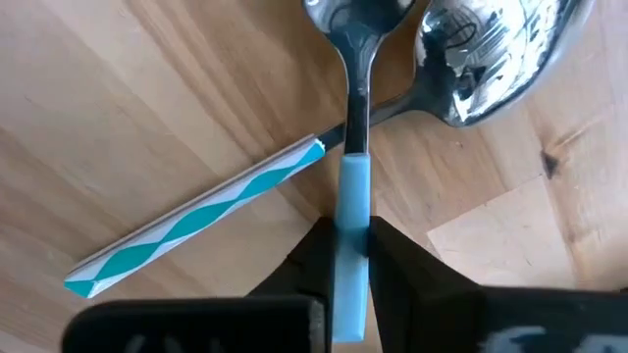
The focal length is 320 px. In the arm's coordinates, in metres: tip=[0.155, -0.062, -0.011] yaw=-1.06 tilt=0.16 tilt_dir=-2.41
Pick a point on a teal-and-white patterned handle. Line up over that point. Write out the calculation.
Teal-and-white patterned handle: at (196, 230)
Going straight down, the gripper lands at: (350, 231)
Gap right in the picture ≈ -0.053 m
Gap up in the picture ≈ 0.000 m
Picture right, in the arm's axes = (cos(yaw), sin(yaw)) = (cos(-1.06), sin(-1.06)) = (0.489, -0.872)
Picture up, in the arm's axes = (-sin(yaw), cos(yaw)) = (0.872, 0.489)
Move = gap right × picture right + gap up × picture up = -0.053 × (0.489, -0.872) + 0.000 × (0.872, 0.489) = (-0.026, 0.046) m
Goal = tip + move = (0.155, -0.062) + (-0.026, 0.046) = (0.129, -0.016) m
Length of the move = √((-0.026)² + 0.046²) = 0.053 m
Lined up before moving (within 0.02 m)? 0.053 ≥ 0.02, so no
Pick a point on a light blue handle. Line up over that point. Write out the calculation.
Light blue handle: at (354, 191)
Going straight down, the gripper lands at: (350, 231)
Gap right in the picture ≈ -0.001 m
Gap up in the picture ≈ 0.020 m
Picture right, in the arm's axes = (cos(yaw), sin(yaw)) = (cos(-1.06), sin(-1.06)) = (0.489, -0.872)
Picture up, in the arm's axes = (-sin(yaw), cos(yaw)) = (0.872, 0.489)
Move = gap right × picture right + gap up × picture up = -0.001 × (0.489, -0.872) + 0.020 × (0.872, 0.489) = (0.017, 0.011) m
Goal = tip + move = (0.155, -0.062) + (0.017, 0.011) = (0.172, -0.051) m
Length of the move = √(0.017² + 0.011²) = 0.02025 m
Lined up before moving (within 0.02 m)? 0.02025 ≥ 0.02, so no
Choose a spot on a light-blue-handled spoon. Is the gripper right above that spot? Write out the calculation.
Light-blue-handled spoon: at (354, 117)
Going straight down, the gripper lands at: (350, 231)
Gap right in the picture ≈ -0.002 m
Gap up in the picture ≈ 0.041 m
Picture right, in the arm's axes = (cos(yaw), sin(yaw)) = (cos(-1.06), sin(-1.06)) = (0.489, -0.872)
Picture up, in the arm's axes = (-sin(yaw), cos(yaw)) = (0.872, 0.489)
Move = gap right × picture right + gap up × picture up = -0.002 × (0.489, -0.872) + 0.041 × (0.872, 0.489) = (0.035, 0.022) m
Goal = tip + move = (0.155, -0.062) + (0.035, 0.022) = (0.190, -0.040) m
Length of the move = √(0.035² + 0.022²) = 0.041 m
Lined up (within 0.02 m)? 0.041 ≥ 0.02, so no
